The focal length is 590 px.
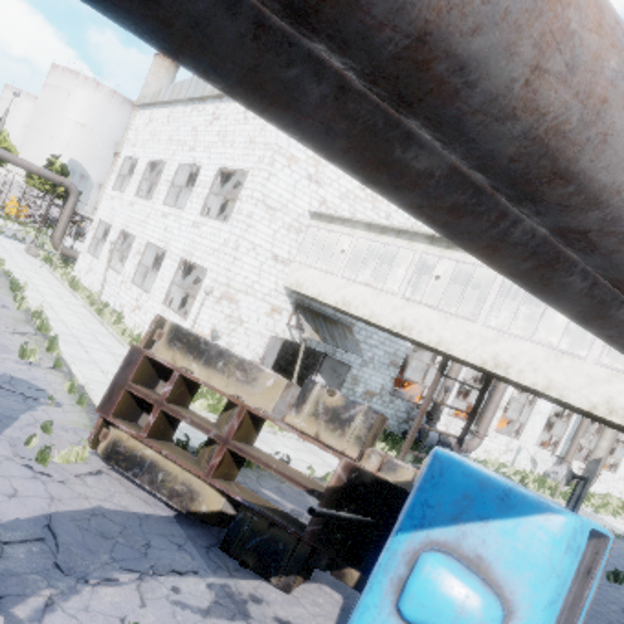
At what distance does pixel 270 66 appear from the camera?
2.09m

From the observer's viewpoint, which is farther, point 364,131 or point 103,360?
point 103,360

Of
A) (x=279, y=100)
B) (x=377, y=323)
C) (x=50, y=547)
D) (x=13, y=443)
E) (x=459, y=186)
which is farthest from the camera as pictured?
(x=377, y=323)

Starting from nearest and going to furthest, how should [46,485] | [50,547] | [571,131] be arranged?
[571,131] → [50,547] → [46,485]

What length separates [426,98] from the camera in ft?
5.13

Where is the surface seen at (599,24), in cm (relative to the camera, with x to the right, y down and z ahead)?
(74, -74, 156)

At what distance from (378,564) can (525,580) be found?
1576 millimetres

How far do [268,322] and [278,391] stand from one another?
42.8 feet

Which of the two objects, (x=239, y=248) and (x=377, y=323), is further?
(x=239, y=248)

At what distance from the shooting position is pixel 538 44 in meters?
1.47

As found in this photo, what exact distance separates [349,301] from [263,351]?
4.68m

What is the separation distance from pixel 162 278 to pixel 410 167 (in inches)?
943

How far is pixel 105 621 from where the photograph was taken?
6472 millimetres

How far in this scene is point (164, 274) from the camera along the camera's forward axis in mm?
25455

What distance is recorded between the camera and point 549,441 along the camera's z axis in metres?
41.7

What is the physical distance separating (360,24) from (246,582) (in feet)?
28.6

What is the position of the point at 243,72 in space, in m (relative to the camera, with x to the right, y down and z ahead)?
(-0.24, -0.82, 2.10)

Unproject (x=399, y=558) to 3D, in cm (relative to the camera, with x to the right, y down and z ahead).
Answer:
(97, 276, 633)

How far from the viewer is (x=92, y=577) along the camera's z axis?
279 inches

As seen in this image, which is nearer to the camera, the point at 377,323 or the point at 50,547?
the point at 50,547

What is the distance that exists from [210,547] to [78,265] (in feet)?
99.6

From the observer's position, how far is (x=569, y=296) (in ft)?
11.3

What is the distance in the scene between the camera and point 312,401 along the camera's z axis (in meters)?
9.58
